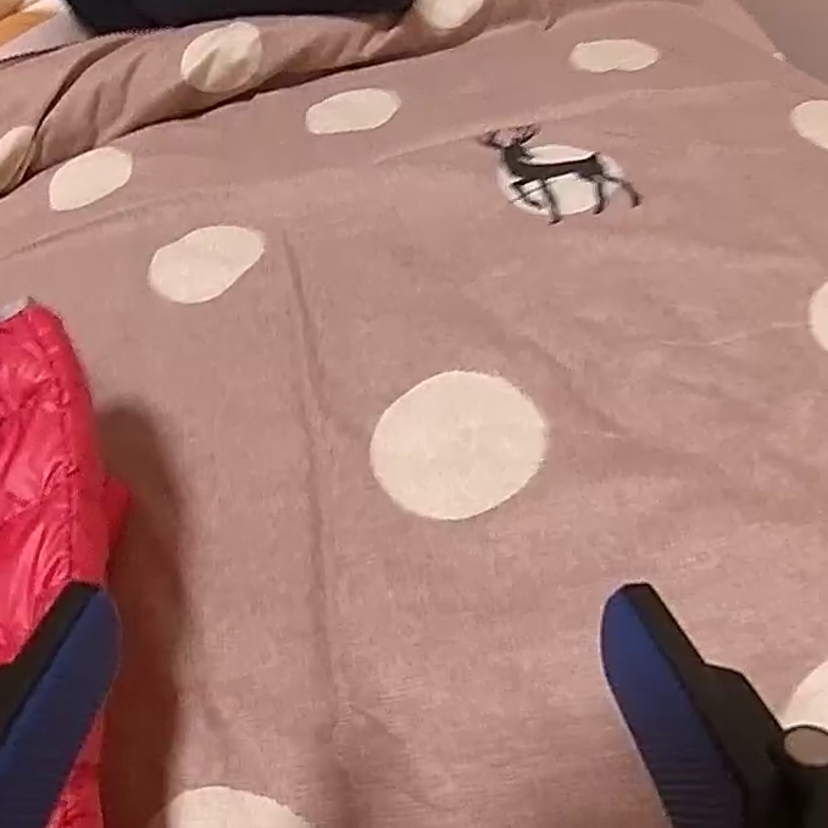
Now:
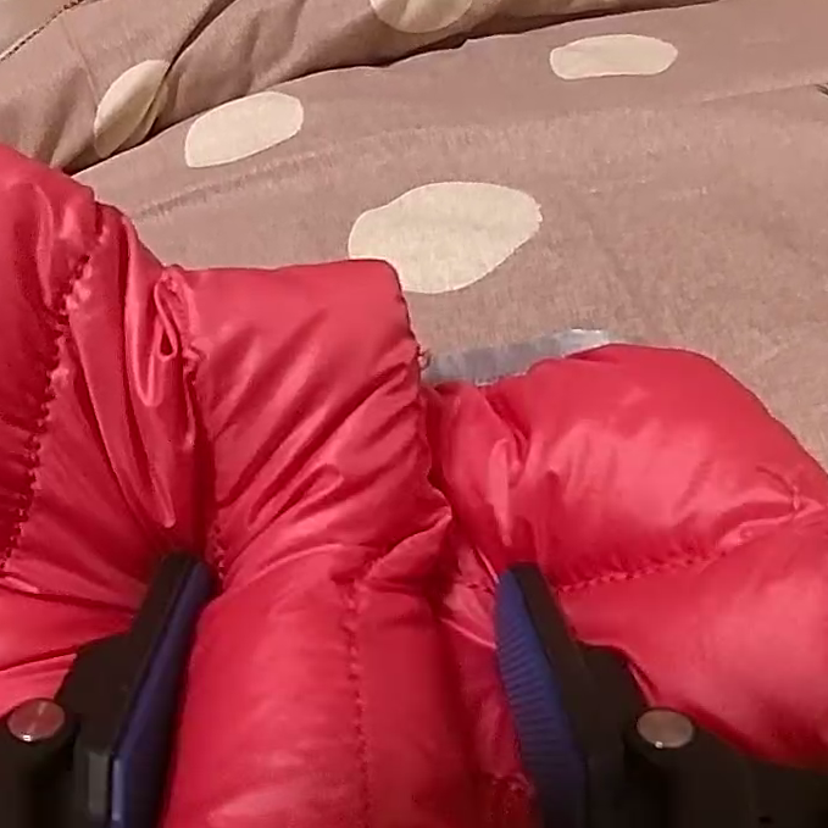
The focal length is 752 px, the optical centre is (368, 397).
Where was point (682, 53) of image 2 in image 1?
[402, 106]
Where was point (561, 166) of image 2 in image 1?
[285, 213]
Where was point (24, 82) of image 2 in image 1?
out of view
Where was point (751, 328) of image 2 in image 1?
[362, 317]
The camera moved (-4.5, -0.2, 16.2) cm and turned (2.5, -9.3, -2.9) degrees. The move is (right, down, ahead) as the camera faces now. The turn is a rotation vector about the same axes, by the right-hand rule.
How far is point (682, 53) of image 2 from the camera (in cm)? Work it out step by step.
Same point in image 1: (402, 106)
Lens distortion: too large to triangulate
Depth by eye ≈ 32.3 cm
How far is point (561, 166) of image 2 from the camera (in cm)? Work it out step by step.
Same point in image 1: (285, 213)
Lens distortion: too large to triangulate
Depth by eye ≈ 26.0 cm
